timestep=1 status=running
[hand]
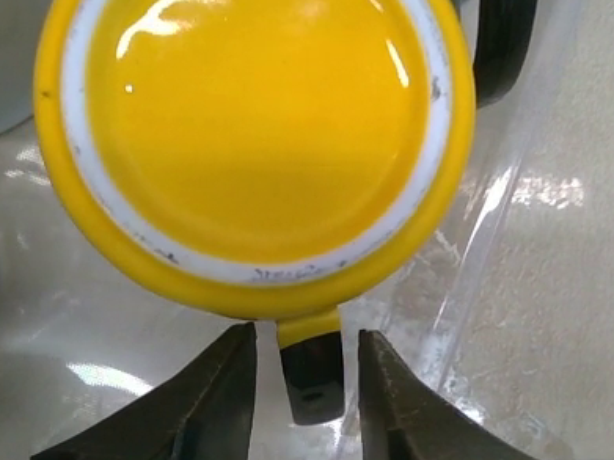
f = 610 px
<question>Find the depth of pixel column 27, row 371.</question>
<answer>7.7 inches</answer>
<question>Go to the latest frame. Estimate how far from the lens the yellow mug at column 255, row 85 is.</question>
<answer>4.4 inches</answer>
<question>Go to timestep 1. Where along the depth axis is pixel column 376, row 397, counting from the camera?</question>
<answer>4.2 inches</answer>
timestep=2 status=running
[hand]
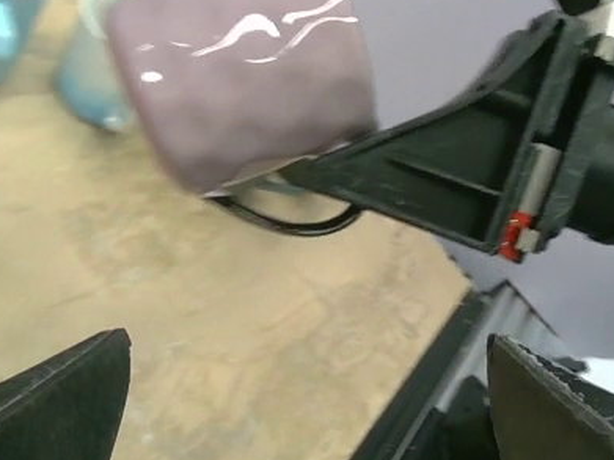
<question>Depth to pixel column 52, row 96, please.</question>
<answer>21.2 inches</answer>
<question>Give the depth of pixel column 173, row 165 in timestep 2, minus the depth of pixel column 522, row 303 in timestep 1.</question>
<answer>1.6 inches</answer>
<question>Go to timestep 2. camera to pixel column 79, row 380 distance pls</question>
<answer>4.7 inches</answer>
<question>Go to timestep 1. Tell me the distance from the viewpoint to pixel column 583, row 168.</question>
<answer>7.9 inches</answer>
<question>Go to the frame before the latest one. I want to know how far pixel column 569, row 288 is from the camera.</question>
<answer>7.9 inches</answer>
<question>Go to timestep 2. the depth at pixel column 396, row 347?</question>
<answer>23.9 inches</answer>
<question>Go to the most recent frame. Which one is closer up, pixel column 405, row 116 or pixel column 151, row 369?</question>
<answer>Pixel column 151, row 369</answer>
